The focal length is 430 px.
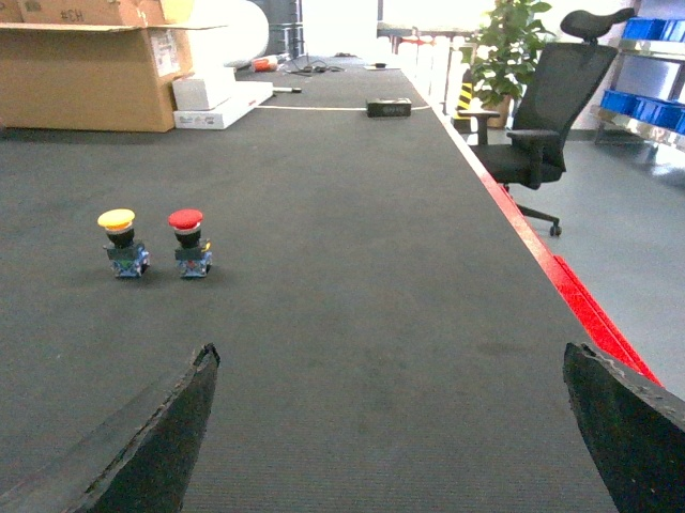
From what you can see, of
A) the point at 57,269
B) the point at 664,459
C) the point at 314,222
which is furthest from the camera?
the point at 314,222

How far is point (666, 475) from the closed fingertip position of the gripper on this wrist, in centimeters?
5.4

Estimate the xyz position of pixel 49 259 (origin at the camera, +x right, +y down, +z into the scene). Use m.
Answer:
(-0.394, -0.009, 0.566)

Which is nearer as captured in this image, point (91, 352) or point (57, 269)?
point (91, 352)

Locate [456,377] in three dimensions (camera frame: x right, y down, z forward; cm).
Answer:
(9.8, 10.2, 39.1)

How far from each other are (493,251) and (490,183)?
0.29 metres

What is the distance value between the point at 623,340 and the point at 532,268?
0.15m

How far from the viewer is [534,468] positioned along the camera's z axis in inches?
12.42

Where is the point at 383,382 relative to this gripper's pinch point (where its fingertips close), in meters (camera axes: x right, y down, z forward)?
(0.022, 0.081, 0.284)

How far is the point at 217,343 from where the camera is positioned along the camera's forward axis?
0.43 metres

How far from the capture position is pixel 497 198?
2.560ft

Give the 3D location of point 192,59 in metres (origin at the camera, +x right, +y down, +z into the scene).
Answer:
(-0.457, -0.605, 1.252)

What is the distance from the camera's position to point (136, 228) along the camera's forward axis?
0.65m

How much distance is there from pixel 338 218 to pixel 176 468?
62.3 cm

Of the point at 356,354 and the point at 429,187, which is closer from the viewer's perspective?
the point at 356,354

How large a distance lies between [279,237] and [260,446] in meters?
0.35

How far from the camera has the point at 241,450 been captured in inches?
12.83

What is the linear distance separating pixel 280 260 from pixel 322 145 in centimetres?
55.5

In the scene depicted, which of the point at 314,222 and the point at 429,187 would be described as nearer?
the point at 314,222

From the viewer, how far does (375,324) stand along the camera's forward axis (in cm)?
45.6

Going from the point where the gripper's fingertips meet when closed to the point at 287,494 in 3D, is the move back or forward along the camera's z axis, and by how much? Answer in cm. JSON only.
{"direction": "forward", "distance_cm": 19.7}

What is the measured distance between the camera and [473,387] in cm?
38.1

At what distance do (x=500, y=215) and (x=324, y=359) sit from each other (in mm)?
451

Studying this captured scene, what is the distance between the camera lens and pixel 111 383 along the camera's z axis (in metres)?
0.38

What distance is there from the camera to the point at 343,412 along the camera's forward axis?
356 millimetres

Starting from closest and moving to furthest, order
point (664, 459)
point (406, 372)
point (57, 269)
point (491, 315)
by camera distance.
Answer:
point (664, 459) → point (406, 372) → point (491, 315) → point (57, 269)

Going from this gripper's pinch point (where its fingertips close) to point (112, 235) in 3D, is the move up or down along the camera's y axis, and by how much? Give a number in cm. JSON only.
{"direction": "up", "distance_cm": 5.8}
